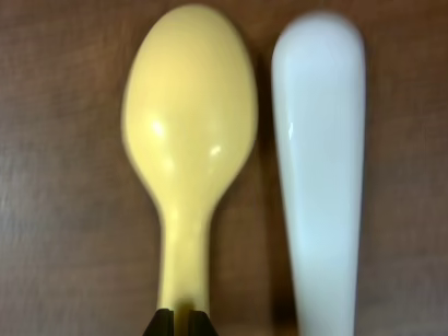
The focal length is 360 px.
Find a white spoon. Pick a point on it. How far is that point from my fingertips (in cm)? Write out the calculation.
Where the fingertips would meet: pixel (179, 326), depth: about 9.5 cm
White spoon: pixel (318, 54), depth: about 8.4 cm
Ahead = object depth - fingertip depth = 8.4 - 9.5 = -1.1 cm
Right of the fingertips: about 3.3 cm
Down from the fingertips: about -6.9 cm
Total distance = sqrt(ahead^2 + right^2 + down^2) = sqrt((-1.1)^2 + 3.3^2 + (-6.9)^2) = 7.7 cm
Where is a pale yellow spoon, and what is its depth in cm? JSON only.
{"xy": [189, 104], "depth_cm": 8.7}
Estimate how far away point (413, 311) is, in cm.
9.7
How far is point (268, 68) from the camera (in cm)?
9.5
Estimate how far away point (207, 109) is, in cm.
8.7
